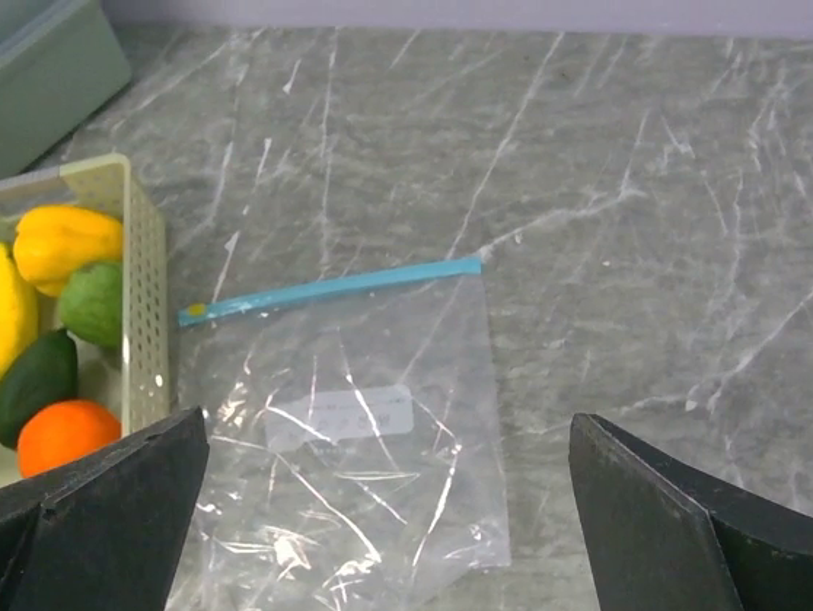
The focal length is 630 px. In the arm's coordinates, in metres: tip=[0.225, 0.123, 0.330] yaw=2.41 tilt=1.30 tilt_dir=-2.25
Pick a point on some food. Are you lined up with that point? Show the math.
Food: at (32, 385)
Going straight down, the gripper lands at: (476, 565)
Offset right in the picture ≈ -0.335 m
Offset up in the picture ≈ 0.128 m
Picture right, in the arm's axes = (cos(yaw), sin(yaw)) = (cos(2.41), sin(2.41)) = (-0.744, 0.668)
Picture up, in the arm's axes = (-sin(yaw), cos(yaw)) = (-0.668, -0.744)
Move = offset right × picture right + offset up × picture up = -0.335 × (-0.744, 0.668) + 0.128 × (-0.668, -0.744) = (0.164, -0.319) m
New position = tip + move = (0.225, 0.123) + (0.164, -0.319) = (0.389, -0.196) m
Distance to move = √(0.164² + (-0.319)²) = 0.359 m
Lined up (within 0.02 m)? 0.359 ≥ 0.02, so no
